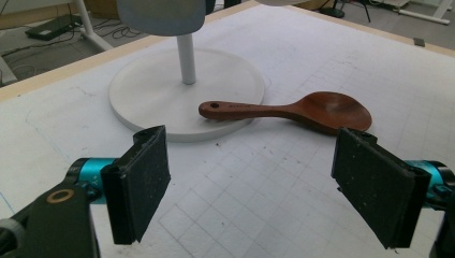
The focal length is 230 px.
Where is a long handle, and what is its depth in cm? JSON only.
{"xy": [220, 110], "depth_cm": 25.5}
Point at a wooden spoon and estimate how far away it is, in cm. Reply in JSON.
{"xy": [327, 110], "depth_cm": 29.6}
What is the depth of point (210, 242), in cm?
18.3
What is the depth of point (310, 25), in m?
0.539
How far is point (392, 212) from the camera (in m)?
0.070
